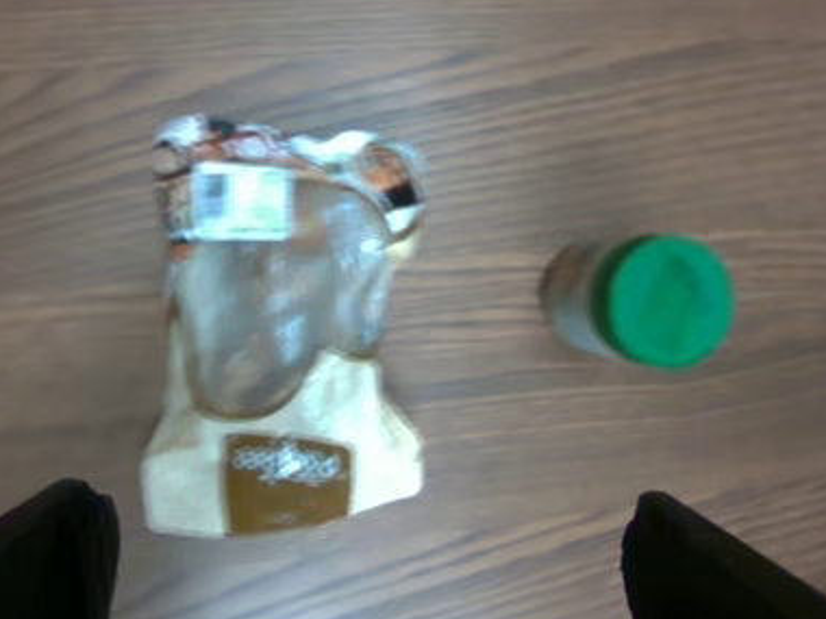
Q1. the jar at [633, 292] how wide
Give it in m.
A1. about 0.061 m

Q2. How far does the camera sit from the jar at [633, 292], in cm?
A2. about 34.4 cm

